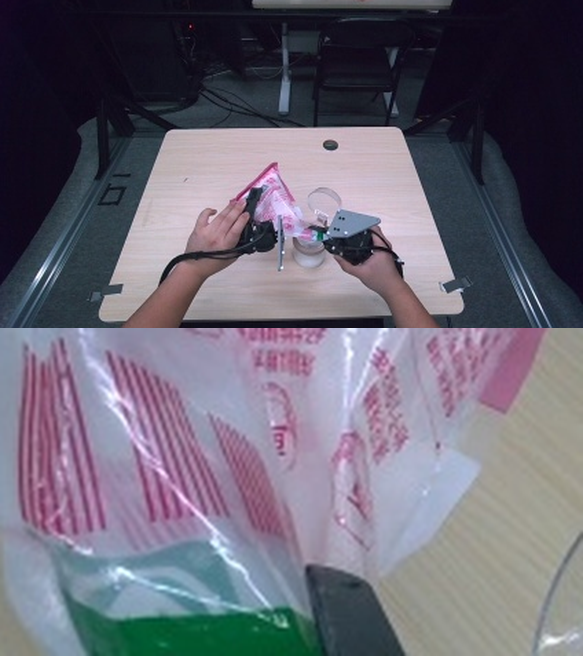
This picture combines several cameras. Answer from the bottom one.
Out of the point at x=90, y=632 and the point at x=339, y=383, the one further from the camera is the point at x=339, y=383.
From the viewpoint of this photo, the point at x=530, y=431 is 43.8 centimetres away.
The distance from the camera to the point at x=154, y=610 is 7.2 centimetres.
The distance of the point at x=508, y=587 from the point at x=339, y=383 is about 23.1 centimetres.
